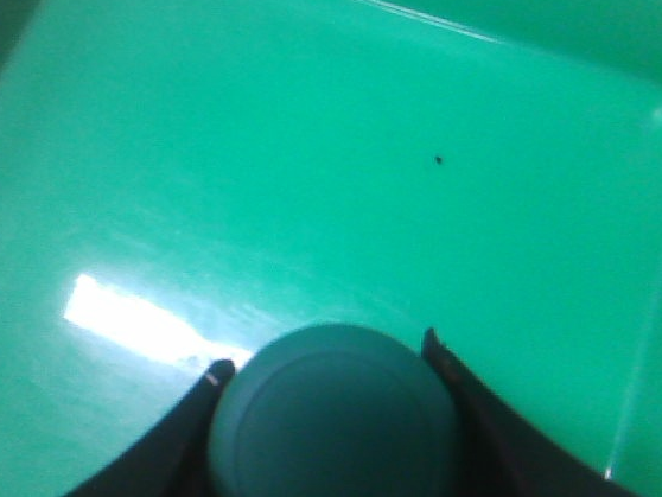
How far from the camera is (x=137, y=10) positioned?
203 millimetres

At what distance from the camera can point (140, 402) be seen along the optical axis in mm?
169

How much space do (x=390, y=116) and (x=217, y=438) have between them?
13.3 centimetres

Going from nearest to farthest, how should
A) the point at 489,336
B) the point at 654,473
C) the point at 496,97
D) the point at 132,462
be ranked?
the point at 132,462 → the point at 654,473 → the point at 489,336 → the point at 496,97

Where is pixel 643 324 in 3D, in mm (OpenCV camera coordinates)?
(90, 22, 173)

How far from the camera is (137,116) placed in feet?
0.630

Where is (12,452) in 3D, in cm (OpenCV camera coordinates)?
(-9.0, 5.7, 16.6)

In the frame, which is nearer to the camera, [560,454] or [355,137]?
[560,454]

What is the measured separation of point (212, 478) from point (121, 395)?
98 mm

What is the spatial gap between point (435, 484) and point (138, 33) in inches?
7.02

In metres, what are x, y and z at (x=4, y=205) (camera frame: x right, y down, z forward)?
(-0.103, -0.013, 0.184)

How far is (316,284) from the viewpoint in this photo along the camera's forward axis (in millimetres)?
178

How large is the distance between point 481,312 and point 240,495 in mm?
111

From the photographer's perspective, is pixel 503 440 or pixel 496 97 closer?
pixel 503 440

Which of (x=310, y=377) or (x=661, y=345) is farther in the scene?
(x=661, y=345)

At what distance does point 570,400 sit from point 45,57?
199 millimetres

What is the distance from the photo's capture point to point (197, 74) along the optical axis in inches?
7.74

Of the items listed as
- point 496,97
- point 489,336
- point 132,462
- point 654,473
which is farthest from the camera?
point 496,97

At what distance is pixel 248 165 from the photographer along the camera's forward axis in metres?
0.188

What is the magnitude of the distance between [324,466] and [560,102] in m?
0.155

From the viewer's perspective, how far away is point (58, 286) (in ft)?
0.582

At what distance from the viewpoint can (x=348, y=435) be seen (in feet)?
0.277

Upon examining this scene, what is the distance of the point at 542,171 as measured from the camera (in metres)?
0.187
